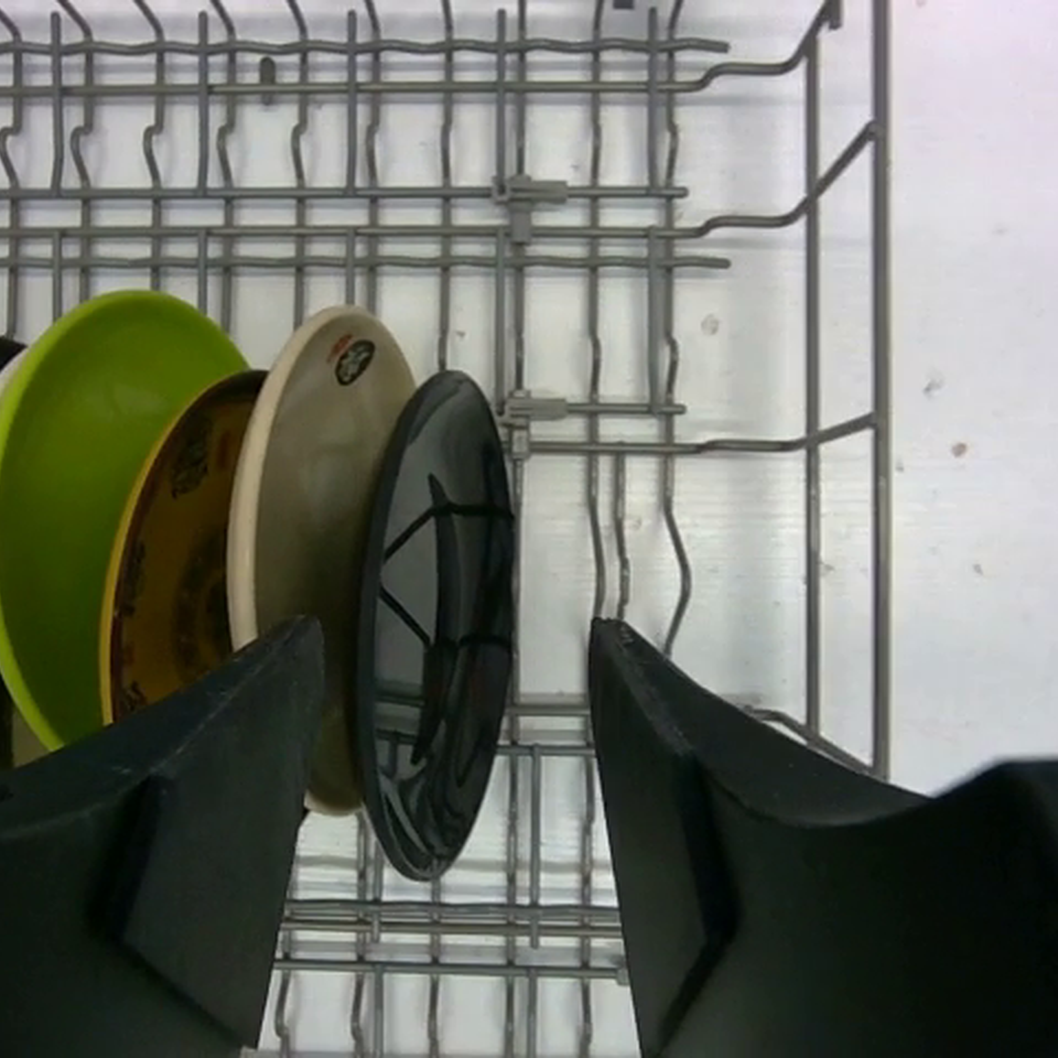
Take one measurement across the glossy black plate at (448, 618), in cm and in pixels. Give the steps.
Real size ≈ 13.8 cm
Opposite edges: (426, 878), (447, 374)
Size in pixels = √((447 − 426)² + (878 − 374)²) = 504 px
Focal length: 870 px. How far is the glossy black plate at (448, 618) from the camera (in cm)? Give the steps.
Distance from the camera = focal length × real size ÷ size in pixels = 870 × 13.8 ÷ 504 = 23.8 cm
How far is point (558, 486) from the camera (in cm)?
33.1
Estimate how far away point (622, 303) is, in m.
0.33
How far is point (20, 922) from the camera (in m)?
0.06
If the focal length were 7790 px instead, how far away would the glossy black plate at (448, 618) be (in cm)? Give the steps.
Distance from the camera = focal length × real size ÷ size in pixels = 7790 × 13.8 ÷ 504 = 213.3 cm
